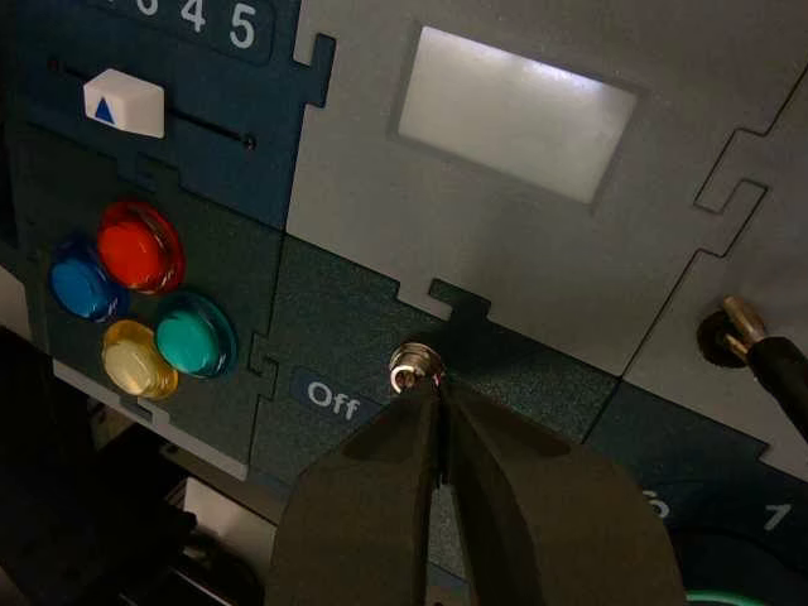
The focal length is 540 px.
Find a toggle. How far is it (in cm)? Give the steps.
Position in the image: (415, 366)
Opposite edges: (389, 371), (441, 360)
Size in the image = √((441 - 389)² + (371 - 360)²) = 53 px
Physical size ≈ 1.5 cm
Distance = focal length × physical size / size in the image = 540 × 1.5 / 53 = 15.3 cm
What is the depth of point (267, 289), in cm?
16.4
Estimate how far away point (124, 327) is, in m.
0.192
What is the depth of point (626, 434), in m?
0.139
